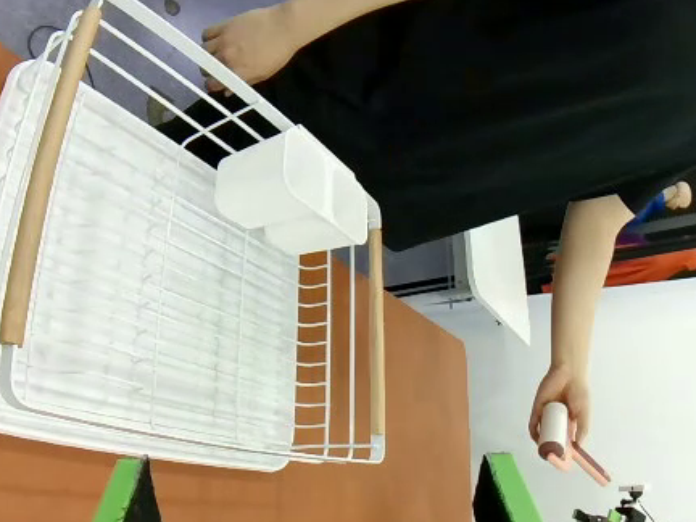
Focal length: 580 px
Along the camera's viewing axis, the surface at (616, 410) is 1.72 metres out.
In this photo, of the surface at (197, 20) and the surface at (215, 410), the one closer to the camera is the surface at (215, 410).
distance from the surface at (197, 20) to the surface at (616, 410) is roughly 2.01 metres
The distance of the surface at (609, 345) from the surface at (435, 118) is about 1.39 metres.
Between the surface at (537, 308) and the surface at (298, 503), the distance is 1.62 metres.
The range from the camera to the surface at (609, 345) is 1.82 metres.
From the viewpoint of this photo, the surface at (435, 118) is 0.75 metres away.
